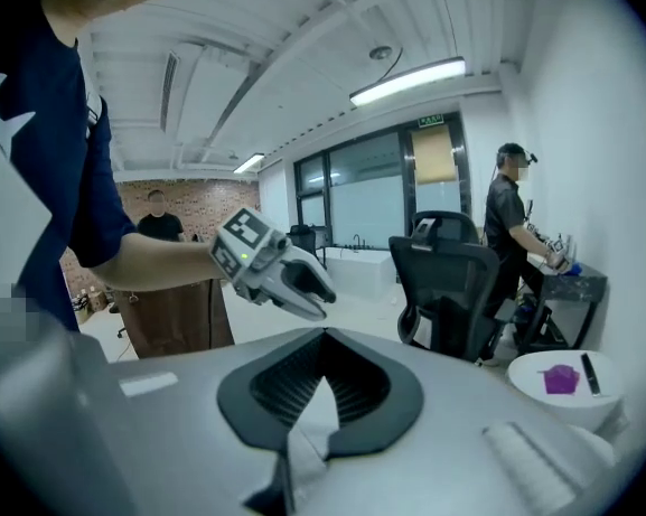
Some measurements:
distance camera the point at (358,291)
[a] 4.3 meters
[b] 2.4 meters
b

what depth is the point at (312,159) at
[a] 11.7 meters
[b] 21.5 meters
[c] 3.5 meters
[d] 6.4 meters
c

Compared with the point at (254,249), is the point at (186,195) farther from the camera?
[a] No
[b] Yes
b

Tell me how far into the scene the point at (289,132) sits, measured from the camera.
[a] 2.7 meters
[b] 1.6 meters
a

